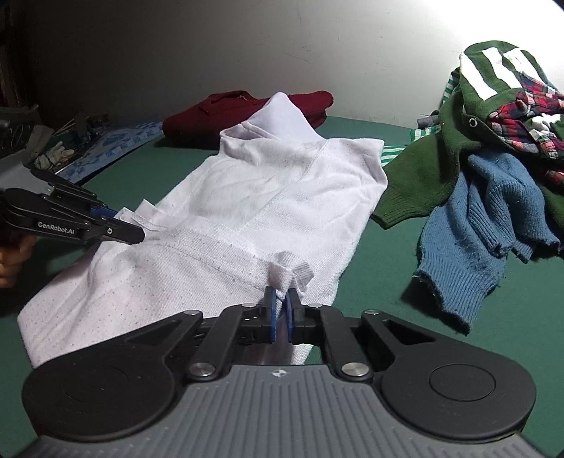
**Question:** Compute the depth of the spot at x=355, y=68 in camera coordinates.
**Answer:** 43.8 cm

**Question:** Could you tell me how far apart the spot at x=194, y=90 and the spot at x=292, y=27 really are?
**Answer:** 33.7 cm

**Question:** How much distance separates the camera from the spot at x=102, y=402?
**Answer:** 3.6 cm

**Question:** Is the spot at x=386, y=237 more distant from the camera than 30 cm?
**Answer:** no

**Question:** please estimate depth for the spot at x=194, y=90
**Answer:** 63.3 cm

**Question:** Let me know the depth of the spot at x=357, y=369.
**Answer:** 5.4 cm

**Question:** Quick one: the spot at x=227, y=240 or the spot at x=292, y=27, which is farther out from the camera?
**Answer:** the spot at x=292, y=27

